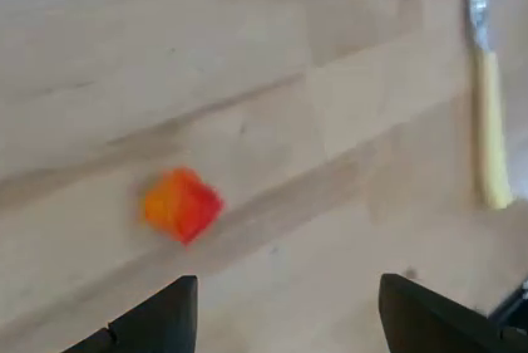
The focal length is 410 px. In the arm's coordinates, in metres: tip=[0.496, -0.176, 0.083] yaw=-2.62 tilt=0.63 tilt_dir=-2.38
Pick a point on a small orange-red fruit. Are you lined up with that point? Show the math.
Small orange-red fruit: pixel (179, 204)
Where the gripper would land, going straight down: (189, 242)
Error right in the picture ~ -0.003 m
Error up in the picture ~ 0.015 m
Picture right, in the arm's axes = (cos(yaw), sin(yaw)) = (cos(-2.62), sin(-2.62)) = (-0.867, -0.498)
Picture up, in the arm's axes = (-sin(yaw), cos(yaw)) = (0.498, -0.867)
Move = error right * picture right + error up * picture up = -0.003 * (-0.867, -0.498) + 0.015 * (0.498, -0.867) = (0.010, -0.012) m
Goal = tip + move = (0.496, -0.176) + (0.010, -0.012) = (0.506, -0.188) m
Length of the move = sqrt(0.010**2 + (-0.012)**2) = 0.016 m
Lined up (within 0.02 m)? 0.016 < 0.02, so yes
